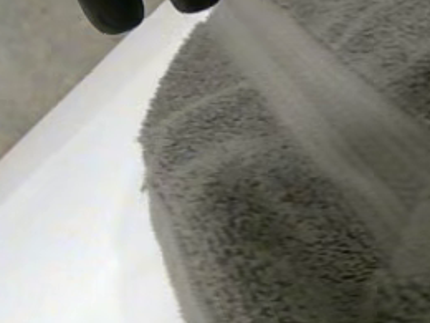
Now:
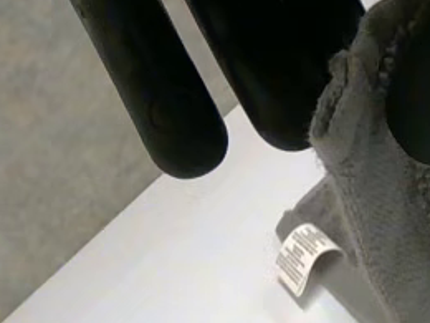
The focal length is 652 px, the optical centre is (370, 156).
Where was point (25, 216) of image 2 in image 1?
[28, 27]
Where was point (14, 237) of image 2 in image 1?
[16, 52]
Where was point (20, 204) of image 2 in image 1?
[21, 13]
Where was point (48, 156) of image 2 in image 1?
out of view
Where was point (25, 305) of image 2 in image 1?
[35, 129]
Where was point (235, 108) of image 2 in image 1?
out of view
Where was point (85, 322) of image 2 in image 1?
[94, 129]
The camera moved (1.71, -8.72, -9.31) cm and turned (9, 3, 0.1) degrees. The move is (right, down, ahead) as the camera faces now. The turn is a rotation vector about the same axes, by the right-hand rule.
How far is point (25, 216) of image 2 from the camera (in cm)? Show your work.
Same point in image 1: (28, 27)
Lens distortion: small
Without the rotation = (28, 27) rotated by (-9, -3, -0.1) degrees = (-10, 129)
Disparity in y = 129 − 216 = -87 px
Pixels from centre = 129 − 156 = -27 px
Depth = (focal length × move down − pixels from centre × move ahead) ÷ disparity = (652 × (-8.72) − (-27) × (-9.31)) ÷ (-87) = (-5685.44 − 251.37) ÷ (-87) = -5936.81 ÷ (-87) = 68.2 cm
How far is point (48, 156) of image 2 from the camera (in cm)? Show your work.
Same point in image 1: out of view, so can't triangulate
Estimated depth ≈ 67.7 cm
